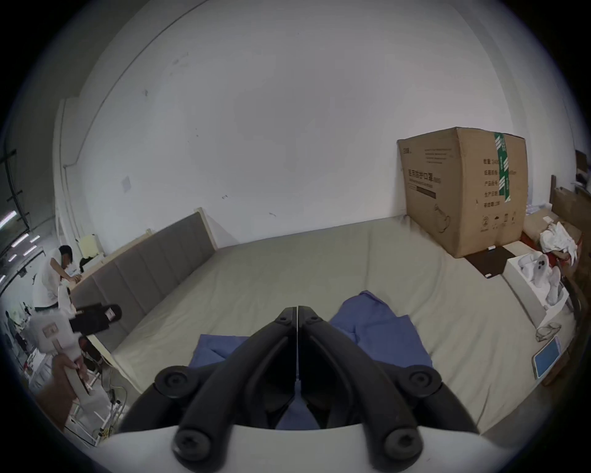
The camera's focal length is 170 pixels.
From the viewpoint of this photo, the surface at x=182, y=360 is 39 centimetres away.
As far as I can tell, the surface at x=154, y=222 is 149 centimetres from the camera.
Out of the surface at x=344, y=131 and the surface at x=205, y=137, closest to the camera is the surface at x=344, y=131.
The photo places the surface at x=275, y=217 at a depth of 123 centimetres.
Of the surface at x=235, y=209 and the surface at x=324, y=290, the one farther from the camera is the surface at x=235, y=209.
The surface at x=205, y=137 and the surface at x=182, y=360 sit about 137 centimetres from each other.
